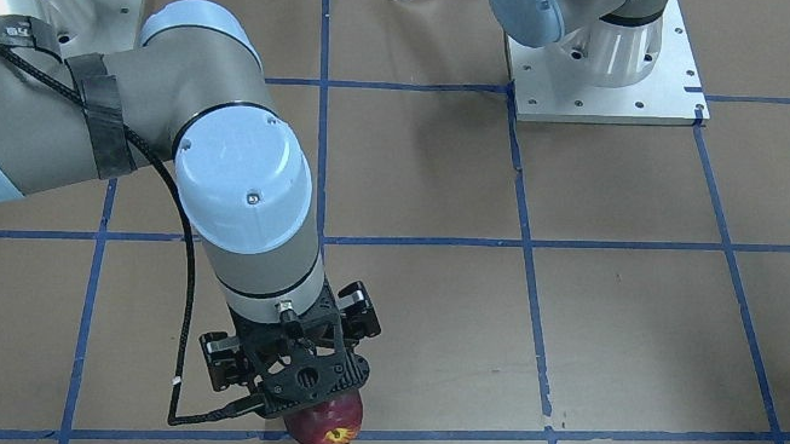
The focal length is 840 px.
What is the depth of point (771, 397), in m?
0.900
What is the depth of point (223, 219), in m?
0.486
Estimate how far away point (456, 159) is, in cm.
103.9
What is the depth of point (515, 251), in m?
0.979
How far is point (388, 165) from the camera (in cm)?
103.4
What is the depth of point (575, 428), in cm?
86.9
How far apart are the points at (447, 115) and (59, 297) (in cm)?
51.9
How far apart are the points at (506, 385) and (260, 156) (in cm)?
48.5
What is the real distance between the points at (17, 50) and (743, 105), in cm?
91.3
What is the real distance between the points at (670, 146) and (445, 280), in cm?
36.2
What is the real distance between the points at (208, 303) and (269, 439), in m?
0.177
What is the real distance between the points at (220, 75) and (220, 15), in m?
0.060
